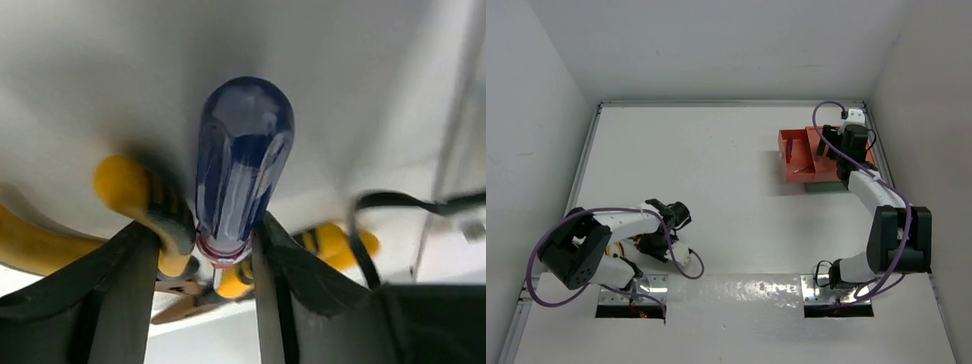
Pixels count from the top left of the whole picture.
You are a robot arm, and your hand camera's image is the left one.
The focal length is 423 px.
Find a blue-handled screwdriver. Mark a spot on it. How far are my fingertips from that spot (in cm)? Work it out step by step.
Where the fingertips would meet: pixel (201, 218), depth ≈ 14.9 cm
Blue-handled screwdriver: pixel (243, 155), depth ≈ 9.6 cm
Forward = object depth − fingertip depth = 9.6 − 14.9 = -5.3 cm
Right of the fingertips ≈ 1.1 cm
Down from the fingertips ≈ -2.0 cm
Distance = √(forward² + right² + down²) = √((-5.3)² + 1.1² + (-2.0)²) = 5.8 cm
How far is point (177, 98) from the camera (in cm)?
9.3
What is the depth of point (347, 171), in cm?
14.9
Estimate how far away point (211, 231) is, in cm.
12.9
